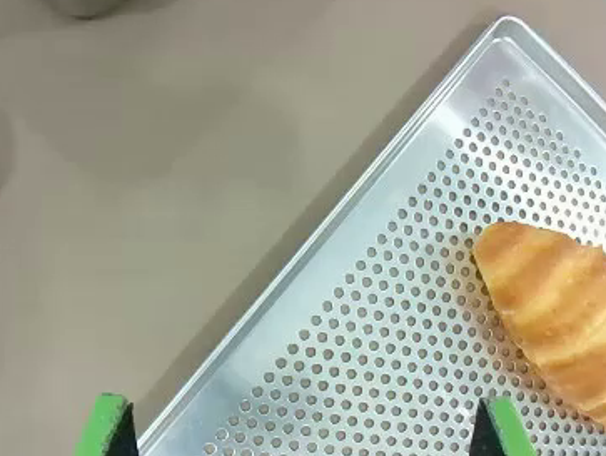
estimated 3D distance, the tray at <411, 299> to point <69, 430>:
16.4 cm
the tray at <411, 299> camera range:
27.4 cm
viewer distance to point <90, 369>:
24.3 cm
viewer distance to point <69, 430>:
23.7 cm
